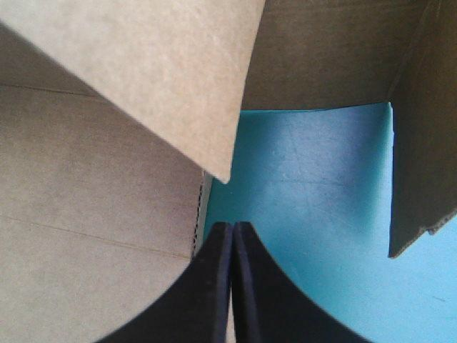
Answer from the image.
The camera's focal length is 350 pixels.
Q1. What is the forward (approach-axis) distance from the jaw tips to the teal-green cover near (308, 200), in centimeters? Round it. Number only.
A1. 10

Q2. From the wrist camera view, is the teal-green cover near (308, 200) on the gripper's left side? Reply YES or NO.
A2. NO

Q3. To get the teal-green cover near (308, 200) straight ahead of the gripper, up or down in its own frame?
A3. down

